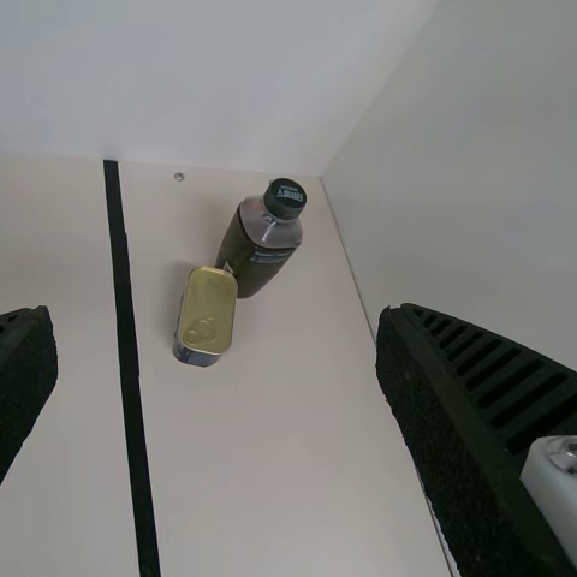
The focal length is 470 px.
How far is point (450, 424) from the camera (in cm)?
7.6
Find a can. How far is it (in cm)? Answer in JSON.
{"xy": [206, 319], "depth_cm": 49.5}
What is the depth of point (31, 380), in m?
0.102
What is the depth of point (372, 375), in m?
0.586
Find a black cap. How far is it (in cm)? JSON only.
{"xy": [283, 197], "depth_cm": 45.2}
